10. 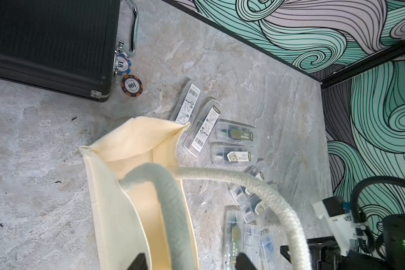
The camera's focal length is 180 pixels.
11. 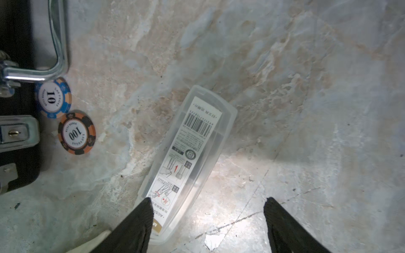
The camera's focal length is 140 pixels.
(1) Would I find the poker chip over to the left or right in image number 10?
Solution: left
